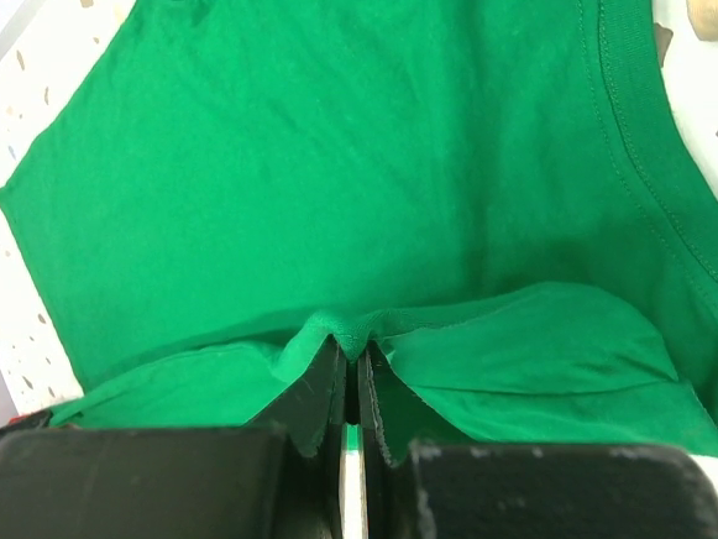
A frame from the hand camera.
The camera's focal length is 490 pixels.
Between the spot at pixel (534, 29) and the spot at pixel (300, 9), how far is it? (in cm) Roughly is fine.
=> 13cm
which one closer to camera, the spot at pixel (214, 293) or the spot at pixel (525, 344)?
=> the spot at pixel (525, 344)
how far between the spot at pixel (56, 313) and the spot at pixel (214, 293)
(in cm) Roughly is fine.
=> 29cm
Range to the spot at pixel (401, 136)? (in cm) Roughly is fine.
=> 25cm
